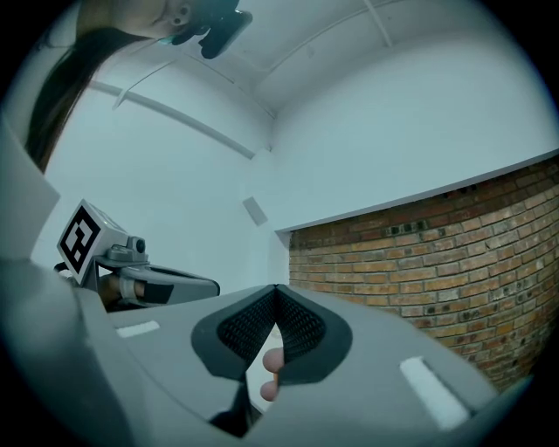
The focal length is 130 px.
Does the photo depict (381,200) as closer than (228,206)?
Yes

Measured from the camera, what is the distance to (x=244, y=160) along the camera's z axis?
1.159 m

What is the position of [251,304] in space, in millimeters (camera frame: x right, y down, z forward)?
(-17, 53, 74)

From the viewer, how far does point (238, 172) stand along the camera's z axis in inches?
42.87

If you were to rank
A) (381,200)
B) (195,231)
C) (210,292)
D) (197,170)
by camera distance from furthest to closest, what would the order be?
(197,170) → (195,231) → (381,200) → (210,292)

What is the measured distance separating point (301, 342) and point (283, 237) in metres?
0.979

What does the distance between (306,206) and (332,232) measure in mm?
244

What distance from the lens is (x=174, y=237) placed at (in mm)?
663

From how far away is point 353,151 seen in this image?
678 mm

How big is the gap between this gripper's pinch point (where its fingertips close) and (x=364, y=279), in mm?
735

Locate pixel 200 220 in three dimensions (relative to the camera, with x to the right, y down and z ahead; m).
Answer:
(-0.510, -0.004, 0.795)

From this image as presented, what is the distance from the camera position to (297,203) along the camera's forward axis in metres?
0.900

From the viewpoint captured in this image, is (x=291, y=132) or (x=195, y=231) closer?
(x=195, y=231)

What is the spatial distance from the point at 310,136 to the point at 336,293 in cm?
118.3

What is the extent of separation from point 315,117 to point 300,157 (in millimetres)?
463

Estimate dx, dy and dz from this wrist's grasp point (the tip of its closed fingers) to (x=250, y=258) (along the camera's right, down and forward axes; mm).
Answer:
(-202, 235, 859)

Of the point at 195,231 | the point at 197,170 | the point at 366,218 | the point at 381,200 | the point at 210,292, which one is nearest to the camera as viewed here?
the point at 210,292

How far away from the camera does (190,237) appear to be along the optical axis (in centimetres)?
73.0

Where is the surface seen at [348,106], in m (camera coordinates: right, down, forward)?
(0.556, -0.910, 0.765)

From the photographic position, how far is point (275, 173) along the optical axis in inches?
46.33

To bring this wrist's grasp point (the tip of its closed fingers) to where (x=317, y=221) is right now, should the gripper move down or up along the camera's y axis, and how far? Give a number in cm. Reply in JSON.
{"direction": "up", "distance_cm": 5.1}

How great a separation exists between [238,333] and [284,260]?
0.965 metres

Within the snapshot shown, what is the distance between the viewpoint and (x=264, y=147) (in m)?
1.297

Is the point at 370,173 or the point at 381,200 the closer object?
the point at 381,200

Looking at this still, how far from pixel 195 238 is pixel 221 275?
0.292m

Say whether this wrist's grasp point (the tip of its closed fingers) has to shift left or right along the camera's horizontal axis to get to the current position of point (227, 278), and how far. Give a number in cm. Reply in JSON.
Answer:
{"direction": "left", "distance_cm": 33.0}

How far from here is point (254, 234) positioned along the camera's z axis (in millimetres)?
1048
